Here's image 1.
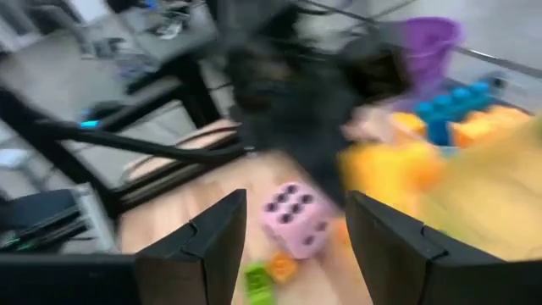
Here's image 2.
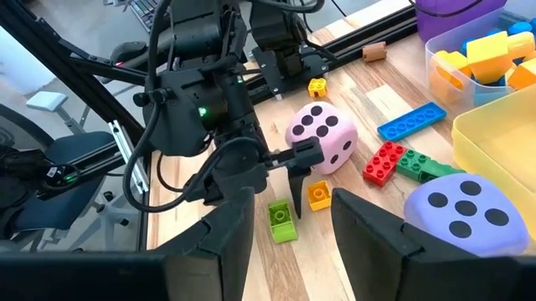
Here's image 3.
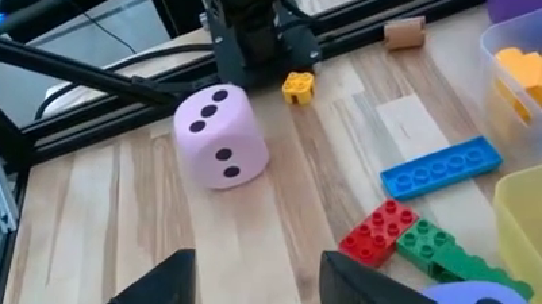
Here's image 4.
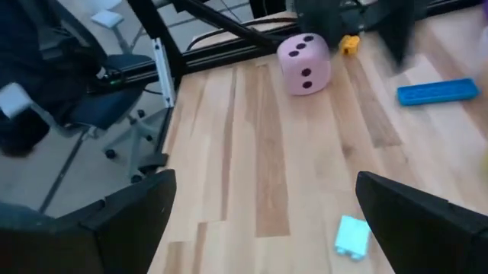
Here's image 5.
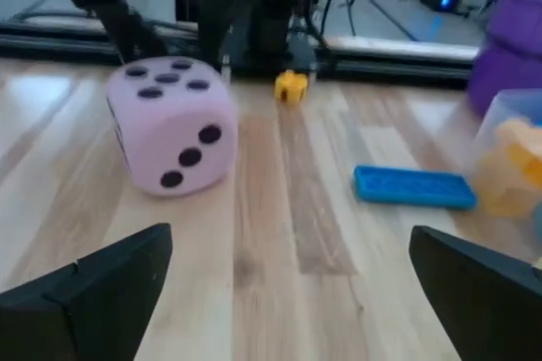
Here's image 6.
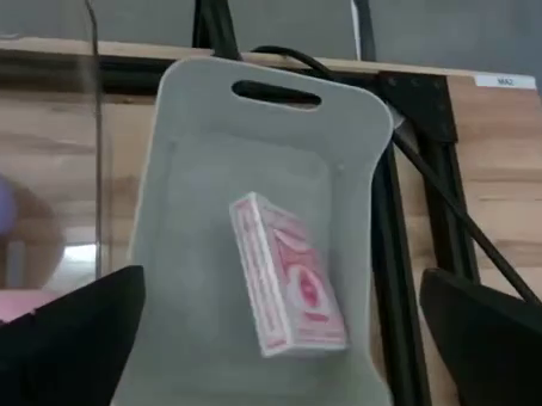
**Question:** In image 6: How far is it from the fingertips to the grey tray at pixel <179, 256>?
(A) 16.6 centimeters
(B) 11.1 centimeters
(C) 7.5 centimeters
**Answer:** A

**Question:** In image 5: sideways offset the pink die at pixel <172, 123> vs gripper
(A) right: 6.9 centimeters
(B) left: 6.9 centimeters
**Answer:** B

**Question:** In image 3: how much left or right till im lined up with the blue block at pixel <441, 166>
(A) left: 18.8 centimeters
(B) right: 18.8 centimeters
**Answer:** B

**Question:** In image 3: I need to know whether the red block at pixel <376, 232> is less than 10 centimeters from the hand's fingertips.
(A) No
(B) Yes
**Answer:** A

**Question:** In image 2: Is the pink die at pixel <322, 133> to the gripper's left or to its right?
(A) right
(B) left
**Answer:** A

